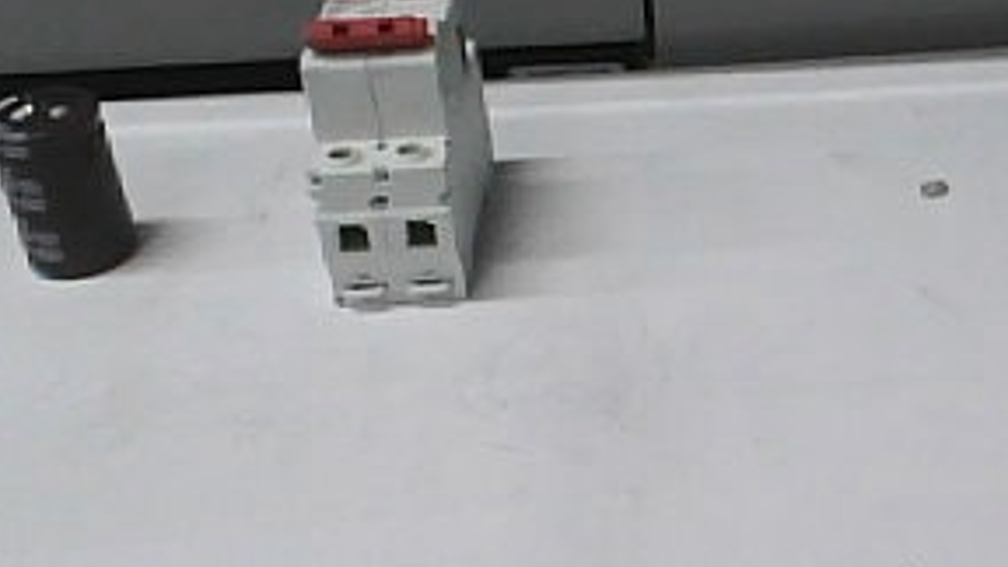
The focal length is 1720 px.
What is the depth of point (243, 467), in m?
0.403
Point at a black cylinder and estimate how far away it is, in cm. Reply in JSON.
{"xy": [47, 134], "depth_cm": 45.8}
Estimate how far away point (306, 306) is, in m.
0.460
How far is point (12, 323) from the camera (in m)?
0.461
